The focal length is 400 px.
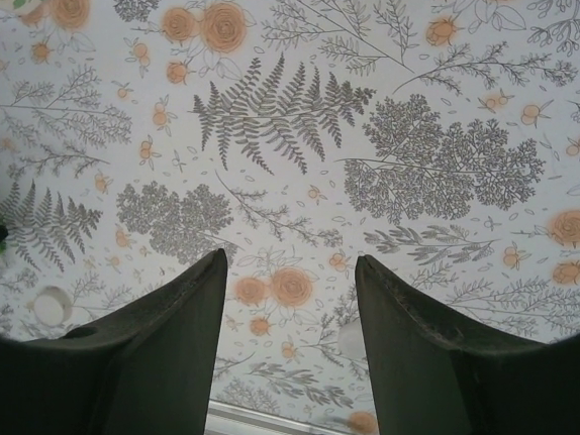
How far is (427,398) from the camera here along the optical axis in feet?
0.224

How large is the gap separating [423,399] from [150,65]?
14.16 inches

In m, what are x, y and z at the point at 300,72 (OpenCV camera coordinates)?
(0.009, -0.121, 0.326)

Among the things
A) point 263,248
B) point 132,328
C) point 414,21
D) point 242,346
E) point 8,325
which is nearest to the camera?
point 132,328

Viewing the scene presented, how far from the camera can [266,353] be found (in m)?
0.403

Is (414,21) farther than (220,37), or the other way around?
(220,37)

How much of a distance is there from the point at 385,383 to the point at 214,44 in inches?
12.36

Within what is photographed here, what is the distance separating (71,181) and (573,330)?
48.4cm

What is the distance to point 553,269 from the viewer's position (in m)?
0.324

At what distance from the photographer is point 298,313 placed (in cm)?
38.3

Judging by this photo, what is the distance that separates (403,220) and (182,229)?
0.207 metres

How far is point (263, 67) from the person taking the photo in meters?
0.331

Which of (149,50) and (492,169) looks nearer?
(492,169)

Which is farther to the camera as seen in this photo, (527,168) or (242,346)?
(242,346)

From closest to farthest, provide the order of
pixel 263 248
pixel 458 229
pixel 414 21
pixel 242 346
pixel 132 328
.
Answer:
pixel 132 328
pixel 414 21
pixel 458 229
pixel 263 248
pixel 242 346

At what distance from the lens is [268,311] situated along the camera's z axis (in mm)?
390

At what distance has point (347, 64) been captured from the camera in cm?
31.7

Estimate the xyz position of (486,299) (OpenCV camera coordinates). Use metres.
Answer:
(0.170, 0.071, 0.342)

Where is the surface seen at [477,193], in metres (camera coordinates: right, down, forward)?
(0.153, -0.020, 0.322)

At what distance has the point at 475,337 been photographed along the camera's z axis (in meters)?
0.070

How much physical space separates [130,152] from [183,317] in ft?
1.062

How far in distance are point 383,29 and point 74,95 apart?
28.8cm

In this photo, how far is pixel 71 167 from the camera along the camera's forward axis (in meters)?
0.395
